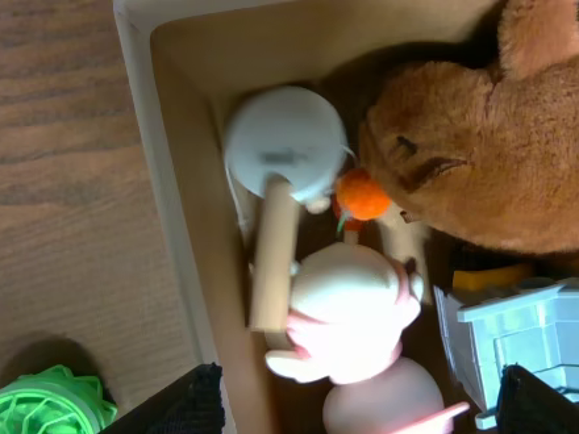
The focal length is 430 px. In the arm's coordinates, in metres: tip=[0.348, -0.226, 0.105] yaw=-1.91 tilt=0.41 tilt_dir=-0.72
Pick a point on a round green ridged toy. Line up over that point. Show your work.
Round green ridged toy: at (48, 412)
Where the gripper would land: (320, 309)
Gap right in the picture ≈ -0.110 m
Gap up in the picture ≈ -0.046 m
Picture right, in the arm's axes = (cos(yaw), sin(yaw)) = (cos(-1.91), sin(-1.91)) = (-0.333, -0.943)
Picture up, in the arm's axes = (-sin(yaw), cos(yaw)) = (0.943, -0.333)
Move = gap right * picture right + gap up * picture up = -0.110 * (-0.333, -0.943) + (-0.046) * (0.943, -0.333) = (-0.007, 0.119) m
Target = tip + move = (0.348, -0.226) + (-0.007, 0.119) = (0.341, -0.107) m
Distance to move = sqrt((-0.007)^2 + 0.119^2) = 0.119 m
Already lined up (within 0.02 m)? 0.119 >= 0.02, so no
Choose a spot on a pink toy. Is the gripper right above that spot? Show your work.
Pink toy: at (357, 293)
Where the gripper would land: (320, 309)
Gap right in the picture ≈ 0.014 m
Gap up in the picture ≈ 0.006 m
Picture right, in the arm's axes = (cos(yaw), sin(yaw)) = (cos(-1.91), sin(-1.91)) = (-0.333, -0.943)
Picture up, in the arm's axes = (-sin(yaw), cos(yaw)) = (0.943, -0.333)
Move = gap right * picture right + gap up * picture up = 0.014 * (-0.333, -0.943) + 0.006 * (0.943, -0.333) = (0.001, -0.015) m
Target = tip + move = (0.348, -0.226) + (0.001, -0.015) = (0.349, -0.241) m
Distance to move = sqrt(0.001^2 + (-0.015)^2) = 0.015 m
Lined up (within 0.02 m)? 0.015 < 0.02, so yes
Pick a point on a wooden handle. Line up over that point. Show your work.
Wooden handle: at (280, 208)
Where the gripper would land: (320, 309)
Gap right in the picture ≈ -0.015 m
Gap up in the picture ≈ 0.038 m
Picture right, in the arm's axes = (cos(yaw), sin(yaw)) = (cos(-1.91), sin(-1.91)) = (-0.333, -0.943)
Picture up, in the arm's axes = (-sin(yaw), cos(yaw)) = (0.943, -0.333)
Move = gap right * picture right + gap up * picture up = -0.015 * (-0.333, -0.943) + 0.038 * (0.943, -0.333) = (0.041, 0.001) m
Target = tip + move = (0.348, -0.226) + (0.041, 0.001) = (0.389, -0.225) m
Distance to move = sqrt(0.041^2 + 0.001^2) = 0.041 m
Already lined up (within 0.02 m)? 0.041 >= 0.02, so no
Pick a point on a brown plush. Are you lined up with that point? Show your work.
Brown plush: at (532, 159)
Where the gripper would land: (320, 309)
Gap right in the picture ≈ 0.064 m
Gap up in the picture ≈ 0.056 m
Picture right, in the arm's axes = (cos(yaw), sin(yaw)) = (cos(-1.91), sin(-1.91)) = (-0.333, -0.943)
Picture up, in the arm's axes = (-sin(yaw), cos(yaw)) = (0.943, -0.333)
Move = gap right * picture right + gap up * picture up = 0.064 * (-0.333, -0.943) + 0.056 * (0.943, -0.333) = (0.031, -0.079) m
Target = tip + move = (0.348, -0.226) + (0.031, -0.079) = (0.379, -0.305) m
Distance to move = sqrt(0.031^2 + (-0.079)^2) = 0.085 m
Lined up (within 0.02 m)? 0.085 >= 0.02, so no
